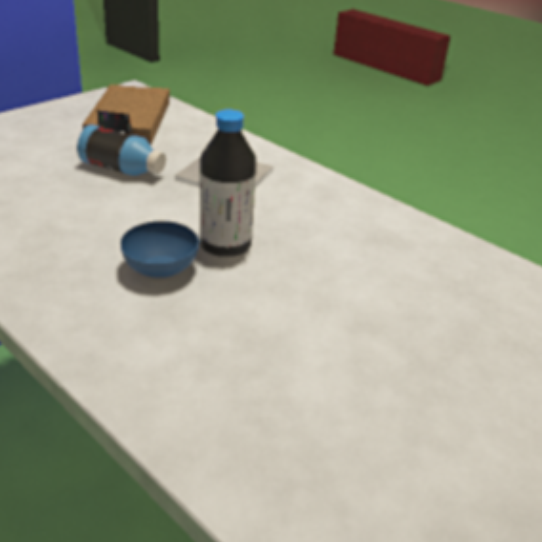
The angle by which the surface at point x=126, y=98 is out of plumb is 90 deg.
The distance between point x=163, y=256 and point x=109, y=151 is 218 mm.
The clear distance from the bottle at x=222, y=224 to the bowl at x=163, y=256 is 17 mm.
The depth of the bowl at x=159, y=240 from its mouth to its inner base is 34 mm.
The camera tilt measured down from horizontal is 36 deg.
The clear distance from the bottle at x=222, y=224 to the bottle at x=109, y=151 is 137 mm.
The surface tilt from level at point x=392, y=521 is 0 deg.
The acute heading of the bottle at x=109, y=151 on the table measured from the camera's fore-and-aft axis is 69 deg.
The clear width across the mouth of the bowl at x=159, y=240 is 84 mm.
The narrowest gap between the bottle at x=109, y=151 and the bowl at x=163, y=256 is 152 mm.
